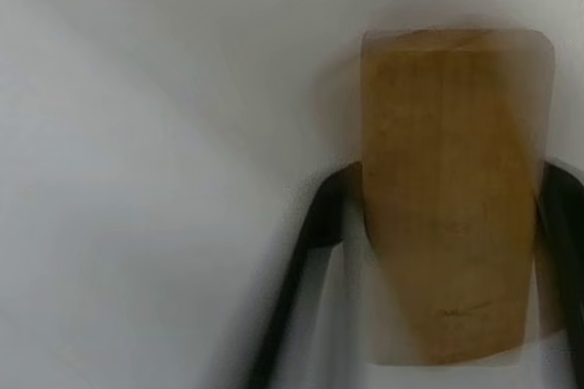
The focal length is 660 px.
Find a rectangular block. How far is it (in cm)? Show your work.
Position in the image: (450, 192)
Edges: (360, 191), (536, 199)
Span in the image = sqrt((536 - 360)^2 + (199 - 191)^2) = 176 px
True span: about 3.5 cm
Depth = focal length * true span / span in the image = 660 * 3.5 / 176 = 13.1 cm
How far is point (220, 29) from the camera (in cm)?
13.3
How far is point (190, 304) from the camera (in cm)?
15.8
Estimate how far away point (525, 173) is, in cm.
12.9
